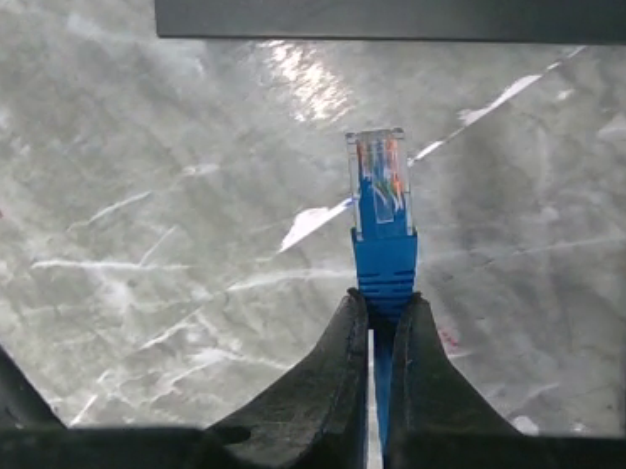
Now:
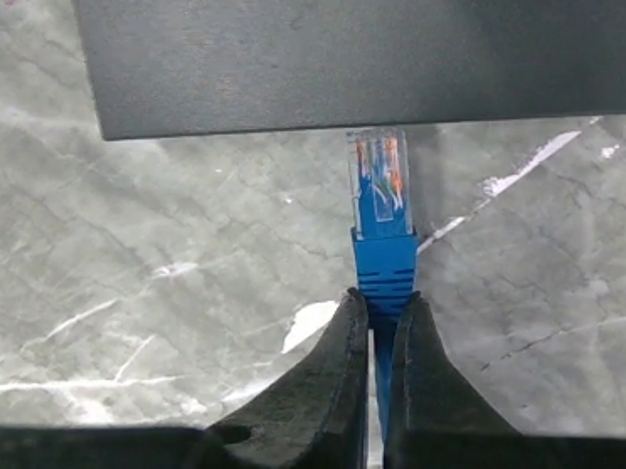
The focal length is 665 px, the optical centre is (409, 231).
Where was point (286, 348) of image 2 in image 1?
[285, 247]
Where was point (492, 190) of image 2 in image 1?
[465, 120]
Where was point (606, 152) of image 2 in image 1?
[562, 94]
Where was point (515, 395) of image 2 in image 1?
[474, 308]
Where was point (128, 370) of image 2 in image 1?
[152, 256]
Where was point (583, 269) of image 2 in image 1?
[537, 197]
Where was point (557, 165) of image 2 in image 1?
[521, 103]
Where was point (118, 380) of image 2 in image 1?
[142, 264]
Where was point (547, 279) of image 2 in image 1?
[507, 203]
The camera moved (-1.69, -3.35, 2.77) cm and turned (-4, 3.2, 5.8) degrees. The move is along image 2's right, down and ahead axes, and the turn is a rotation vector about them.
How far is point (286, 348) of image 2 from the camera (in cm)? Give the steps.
Match in image 1: (285, 247)
Lens distortion: small
With the camera's turn undone = (285, 247) rotated by (4, -3.2, -5.8) degrees = (246, 215)
Shift in y = 215 - 348 = -133 px
Pixels from centre = 215 - 231 = -16 px
Depth = (focal length * move down - pixels from centre * move ahead) / shift = (665 * (-3.35) - (-16) * 2.77) / (-133) = (-2227.75 - (-44.32)) / (-133) = -2183.43 / (-133) = 16.4 cm
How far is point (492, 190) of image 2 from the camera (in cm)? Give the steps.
Match in image 1: (465, 120)
Lens distortion: small
With the camera's turn undone = (465, 120) rotated by (4, -3.2, -5.8) degrees = (414, 69)
Shift in y = 69 - 190 = -121 px
Pixels from centre = 69 - 231 = -162 px
Depth = (focal length * move down - pixels from centre * move ahead) / shift = (665 * (-3.35) - (-162) * 2.77) / (-121) = (-2227.75 - (-448.74)) / (-121) = -1779.01 / (-121) = 14.7 cm
